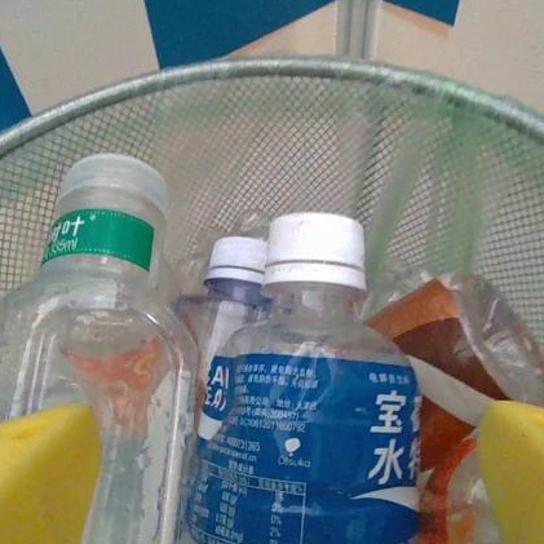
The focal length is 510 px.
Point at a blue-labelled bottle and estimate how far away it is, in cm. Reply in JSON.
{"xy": [308, 467], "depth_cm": 11.5}
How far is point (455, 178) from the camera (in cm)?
21.5
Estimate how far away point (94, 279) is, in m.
0.154
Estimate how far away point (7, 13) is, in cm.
35.9
